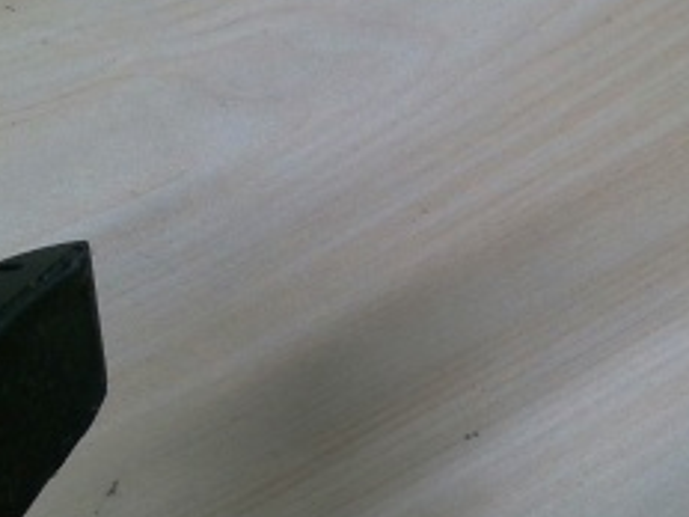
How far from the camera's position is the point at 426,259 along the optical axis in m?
0.154

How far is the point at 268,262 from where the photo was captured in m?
0.152

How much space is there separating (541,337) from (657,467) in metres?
0.040

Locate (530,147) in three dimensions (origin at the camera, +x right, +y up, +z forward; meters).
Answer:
(0.047, 0.028, 0.160)

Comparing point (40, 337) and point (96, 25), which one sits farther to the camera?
point (96, 25)

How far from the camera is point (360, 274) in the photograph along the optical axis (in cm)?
15.2

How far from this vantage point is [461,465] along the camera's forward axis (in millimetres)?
145

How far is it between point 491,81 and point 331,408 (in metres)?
0.090

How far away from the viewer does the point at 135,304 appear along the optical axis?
150 mm

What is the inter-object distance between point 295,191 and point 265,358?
0.040 meters

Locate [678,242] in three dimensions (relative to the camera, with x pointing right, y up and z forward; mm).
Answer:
(83, 4, 157)

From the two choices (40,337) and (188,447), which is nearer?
(40,337)

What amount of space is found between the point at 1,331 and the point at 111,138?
0.319ft

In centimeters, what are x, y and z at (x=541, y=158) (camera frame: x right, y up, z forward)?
(5.0, 2.5, 16.0)

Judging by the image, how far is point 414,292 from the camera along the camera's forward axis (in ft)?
0.499

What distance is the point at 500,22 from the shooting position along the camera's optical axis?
0.166m

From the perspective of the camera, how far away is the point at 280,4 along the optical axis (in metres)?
0.165

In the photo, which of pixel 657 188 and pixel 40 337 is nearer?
pixel 40 337

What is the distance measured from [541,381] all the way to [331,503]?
56 millimetres

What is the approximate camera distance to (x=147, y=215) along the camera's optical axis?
0.504 ft

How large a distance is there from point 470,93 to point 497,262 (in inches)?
1.72

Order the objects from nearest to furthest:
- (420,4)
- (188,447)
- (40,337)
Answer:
(40,337)
(188,447)
(420,4)

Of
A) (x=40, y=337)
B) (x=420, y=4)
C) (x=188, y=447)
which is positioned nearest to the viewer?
(x=40, y=337)
